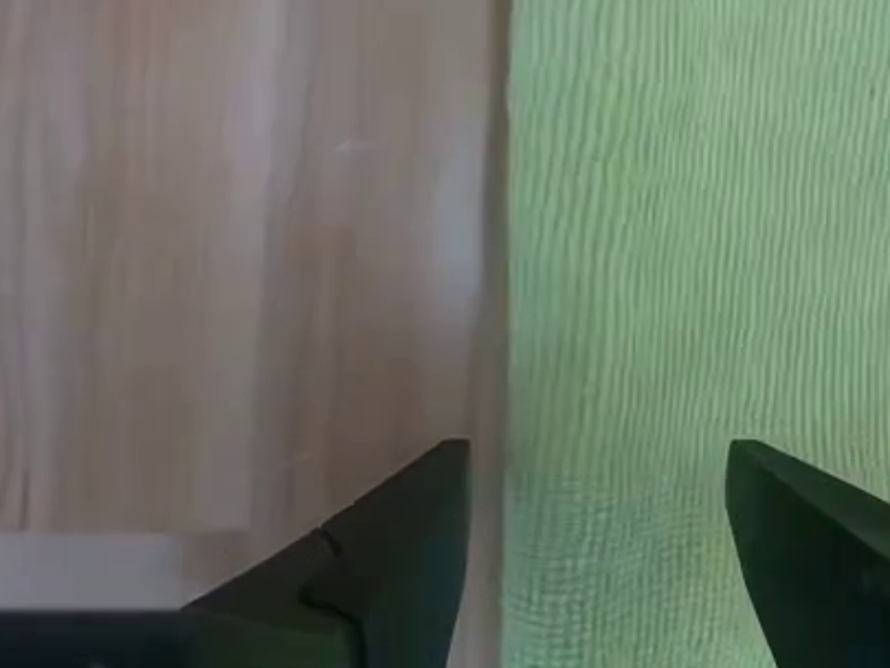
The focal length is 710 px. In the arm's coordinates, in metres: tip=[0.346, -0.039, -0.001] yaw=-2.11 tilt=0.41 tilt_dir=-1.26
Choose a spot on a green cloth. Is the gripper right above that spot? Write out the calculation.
Green cloth: at (869, 143)
Where the gripper would land: (571, 445)
Offset right in the image ≈ 0.060 m
Offset up in the image ≈ 0.055 m
Image right, in the arm's axes = (cos(yaw), sin(yaw)) = (cos(-2.11), sin(-2.11)) = (-0.513, -0.858)
Image up, in the arm's axes = (-sin(yaw), cos(yaw)) = (0.858, -0.513)
Move = offset right · image right + offset up · image up = 0.060 · (-0.513, -0.858) + 0.055 · (0.858, -0.513) = (0.016, -0.080) m
Target = tip + move = (0.346, -0.039) + (0.016, -0.080) = (0.362, -0.119) m
Length of the move = √(0.016² + (-0.080)²) = 0.082 m
Lined up (within 0.02 m)? 0.082 ≥ 0.02, so no
